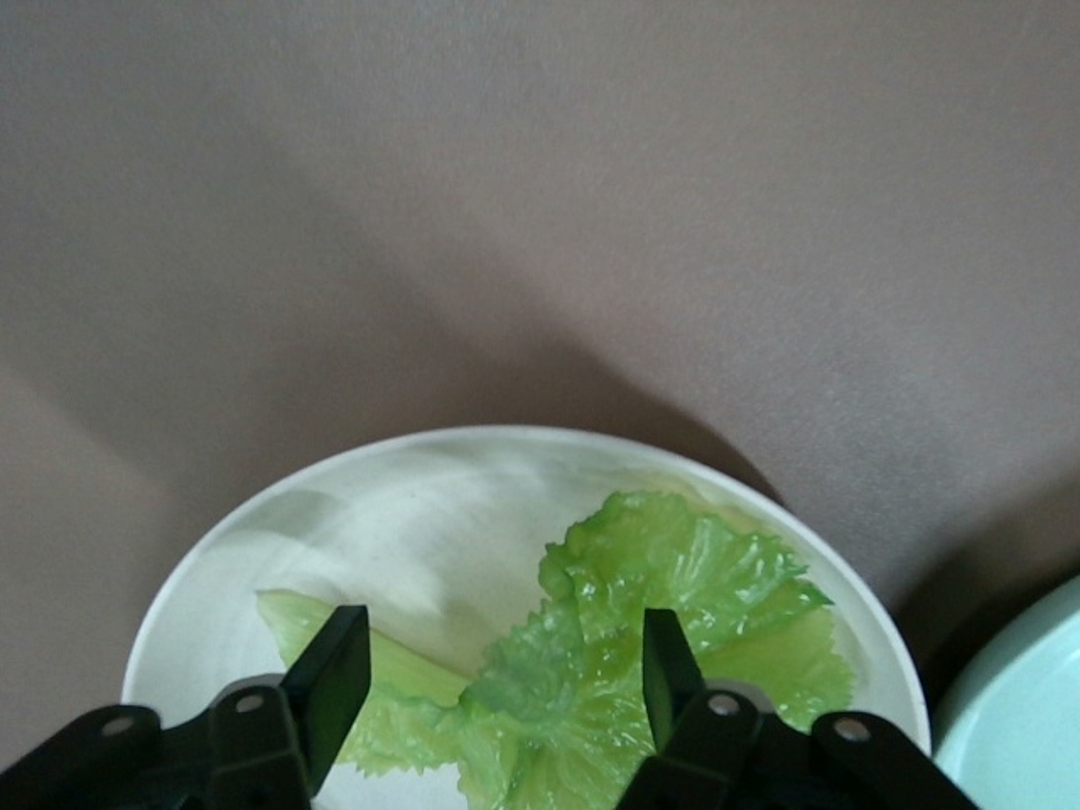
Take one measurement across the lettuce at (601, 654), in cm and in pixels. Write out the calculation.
Physical span ≈ 14.4 cm
Endpoints: (343, 759), (803, 573)
Span in pixels = √((803 − 343)² + (759 − 573)²) = 496 px
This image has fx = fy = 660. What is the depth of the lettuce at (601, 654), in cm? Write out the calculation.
Distance = focal length × physical span ÷ span in pixels = 660 × 14.4 ÷ 496 = 19.2 cm
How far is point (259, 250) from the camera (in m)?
0.172
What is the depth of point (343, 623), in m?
0.145
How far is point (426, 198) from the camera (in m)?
0.166
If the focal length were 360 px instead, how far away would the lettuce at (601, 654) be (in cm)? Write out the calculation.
Distance = focal length × physical span ÷ span in pixels = 360 × 14.4 ÷ 496 = 10.5 cm
